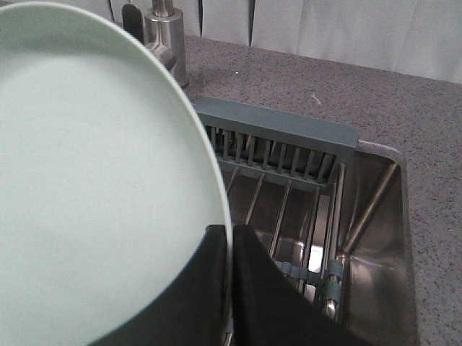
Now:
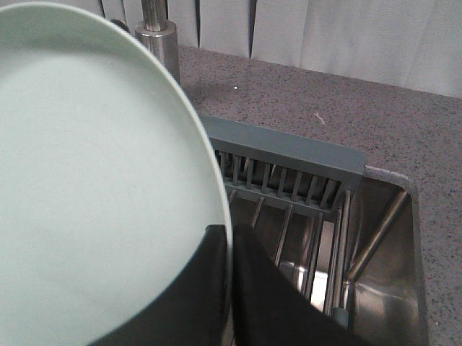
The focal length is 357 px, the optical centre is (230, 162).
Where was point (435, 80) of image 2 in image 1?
[423, 64]
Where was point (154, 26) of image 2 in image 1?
[162, 12]
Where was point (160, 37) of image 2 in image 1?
[168, 22]
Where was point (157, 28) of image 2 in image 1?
[164, 14]
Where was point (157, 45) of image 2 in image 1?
[164, 29]
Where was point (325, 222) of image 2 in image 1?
[321, 196]
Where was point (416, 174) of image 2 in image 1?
[405, 147]
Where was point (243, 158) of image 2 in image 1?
[245, 136]
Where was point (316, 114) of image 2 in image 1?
[313, 95]
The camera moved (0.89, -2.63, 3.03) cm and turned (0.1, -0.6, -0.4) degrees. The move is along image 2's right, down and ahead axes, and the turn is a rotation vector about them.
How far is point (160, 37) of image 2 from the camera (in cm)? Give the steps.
In image 1: (168, 22)
Lens distortion: small
Corrected for the turn = (168, 22) rotated by (-0.1, 0.6, 0.4) degrees = (173, 23)
Shift in y = 23 - 37 = -14 px
Pixels from centre = 23 - 162 = -139 px
Depth = (focal length · move down - pixels from centre · move ahead) / shift = (357 · (-2.63) - (-139) · 3.03) / (-14) = (-938.91 - (-421.17)) / (-14) = -517.74 / (-14) = 37.0 cm
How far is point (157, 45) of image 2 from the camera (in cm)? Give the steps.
In image 1: (164, 29)
Lens distortion: small
Corrected for the turn = (164, 29) rotated by (-0.1, 0.6, 0.4) degrees = (169, 30)
Shift in y = 30 - 45 = -15 px
Pixels from centre = 30 - 162 = -132 px
Depth = (focal length · move down - pixels from centre · move ahead) / shift = (357 · (-2.63) - (-132) · 3.03) / (-15) = (-938.91 - (-399.96)) / (-15) = -538.95 / (-15) = 35.9 cm
